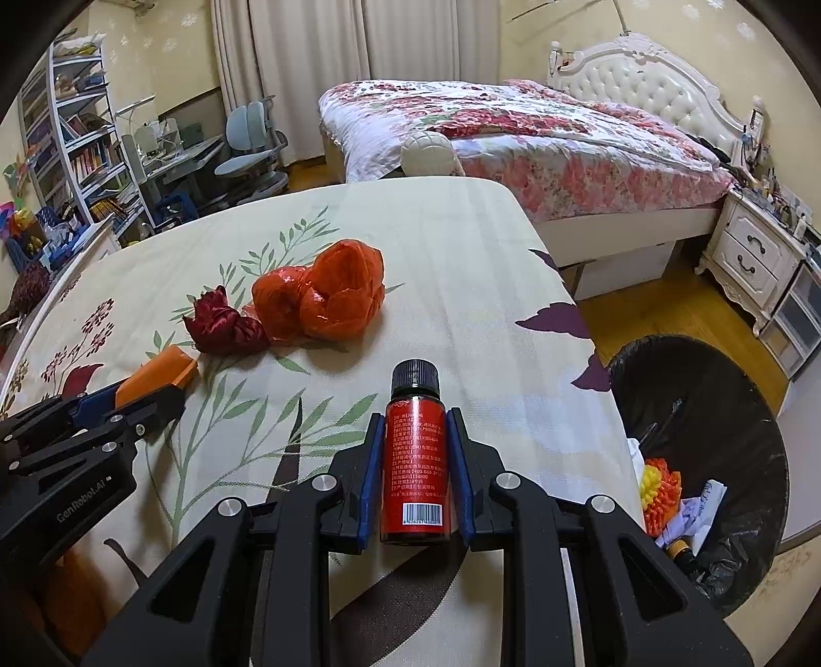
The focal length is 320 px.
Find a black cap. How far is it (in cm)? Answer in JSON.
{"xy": [415, 379], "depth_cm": 12.0}
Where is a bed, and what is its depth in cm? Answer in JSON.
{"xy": [513, 129], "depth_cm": 53.2}
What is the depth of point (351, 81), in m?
1.921
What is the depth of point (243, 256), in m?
0.231
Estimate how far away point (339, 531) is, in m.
0.063
